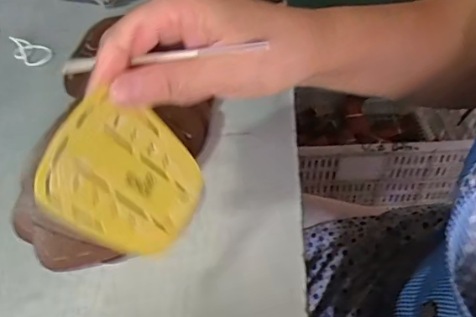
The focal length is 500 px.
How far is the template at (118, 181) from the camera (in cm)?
25.8
